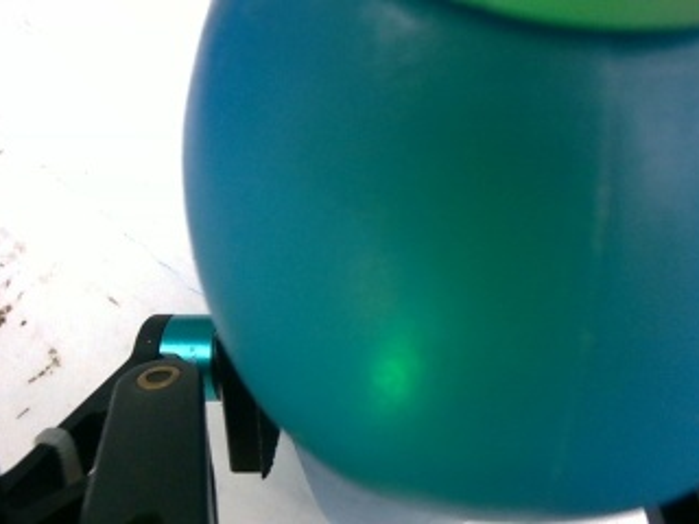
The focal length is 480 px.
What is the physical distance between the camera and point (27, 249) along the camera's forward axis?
0.700 ft

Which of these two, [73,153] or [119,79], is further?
[119,79]

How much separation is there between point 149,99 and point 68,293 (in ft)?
0.392

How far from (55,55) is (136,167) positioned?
106 mm

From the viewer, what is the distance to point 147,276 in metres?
0.209

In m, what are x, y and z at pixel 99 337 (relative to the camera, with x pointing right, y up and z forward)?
(-0.102, -0.031, 0.194)

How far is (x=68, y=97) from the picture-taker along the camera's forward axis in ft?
0.857

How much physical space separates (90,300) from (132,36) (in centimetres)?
17.7

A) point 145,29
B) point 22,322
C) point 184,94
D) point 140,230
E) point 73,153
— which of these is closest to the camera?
point 22,322

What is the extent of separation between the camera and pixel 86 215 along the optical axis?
224mm

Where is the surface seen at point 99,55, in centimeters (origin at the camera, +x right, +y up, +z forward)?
(-14.7, 12.1, 27.8)

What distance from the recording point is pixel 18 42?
282 mm

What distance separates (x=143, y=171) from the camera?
0.778ft

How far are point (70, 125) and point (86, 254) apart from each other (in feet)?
0.275

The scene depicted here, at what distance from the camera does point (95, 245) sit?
0.216 meters

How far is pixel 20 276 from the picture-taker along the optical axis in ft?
0.679

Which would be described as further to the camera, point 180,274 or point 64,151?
point 64,151

